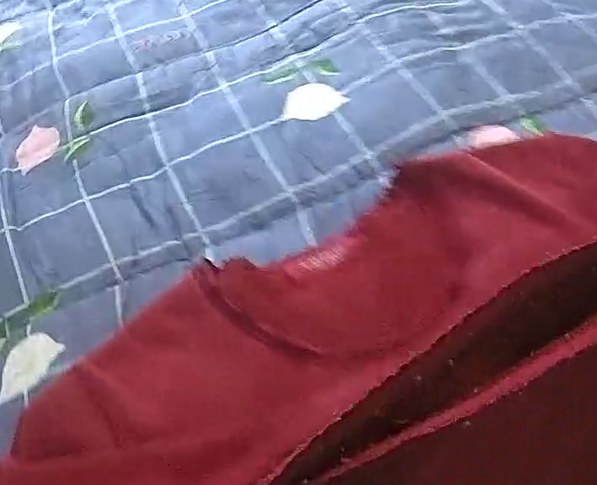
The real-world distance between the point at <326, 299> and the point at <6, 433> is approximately 213 millimeters.
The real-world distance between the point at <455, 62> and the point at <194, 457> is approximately 376 millimeters.
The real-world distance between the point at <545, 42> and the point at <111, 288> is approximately 424 millimeters.
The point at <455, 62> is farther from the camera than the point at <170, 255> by 86 millimeters.
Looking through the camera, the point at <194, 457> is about 321 millimeters away.
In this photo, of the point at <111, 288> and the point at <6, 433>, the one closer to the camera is the point at <6, 433>.
